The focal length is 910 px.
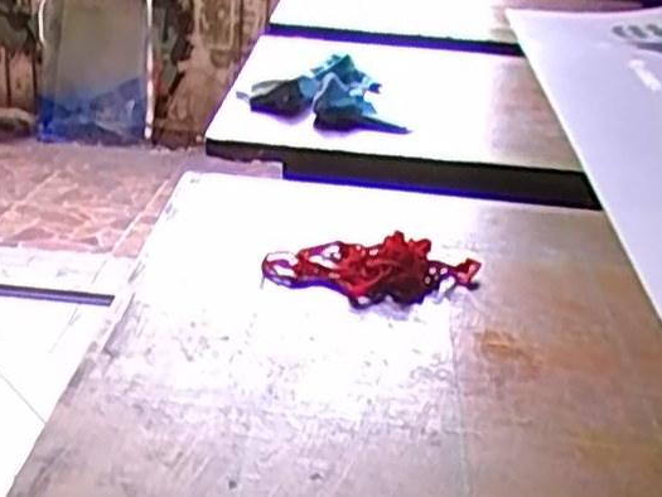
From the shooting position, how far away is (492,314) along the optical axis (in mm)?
551

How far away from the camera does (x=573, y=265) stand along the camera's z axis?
621 mm

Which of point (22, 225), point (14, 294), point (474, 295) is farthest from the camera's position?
point (22, 225)

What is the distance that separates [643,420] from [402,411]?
124mm

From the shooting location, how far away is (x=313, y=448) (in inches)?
16.86

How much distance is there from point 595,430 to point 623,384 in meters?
0.050

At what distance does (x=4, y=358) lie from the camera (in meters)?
2.029

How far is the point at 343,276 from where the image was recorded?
57.4 centimetres

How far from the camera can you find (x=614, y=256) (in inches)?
25.86

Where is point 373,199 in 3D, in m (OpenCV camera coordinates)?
(0.034, -0.039, 0.721)

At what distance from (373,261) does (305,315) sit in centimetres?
6.6

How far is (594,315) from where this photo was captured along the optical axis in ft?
1.842

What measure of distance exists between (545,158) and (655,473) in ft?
1.511

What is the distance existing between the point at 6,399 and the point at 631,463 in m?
1.754

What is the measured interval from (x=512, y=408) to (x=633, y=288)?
19.2cm

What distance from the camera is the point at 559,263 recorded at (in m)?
0.625

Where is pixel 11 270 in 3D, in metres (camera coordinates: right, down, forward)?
(-0.837, 0.058, 2.367)

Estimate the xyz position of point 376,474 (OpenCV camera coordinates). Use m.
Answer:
(0.021, 0.103, 0.415)

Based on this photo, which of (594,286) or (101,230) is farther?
(101,230)

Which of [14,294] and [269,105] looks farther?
[14,294]

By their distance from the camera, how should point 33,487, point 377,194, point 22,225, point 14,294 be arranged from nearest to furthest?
1. point 33,487
2. point 377,194
3. point 14,294
4. point 22,225

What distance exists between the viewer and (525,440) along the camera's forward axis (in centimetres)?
44.7

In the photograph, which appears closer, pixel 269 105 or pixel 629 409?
pixel 629 409
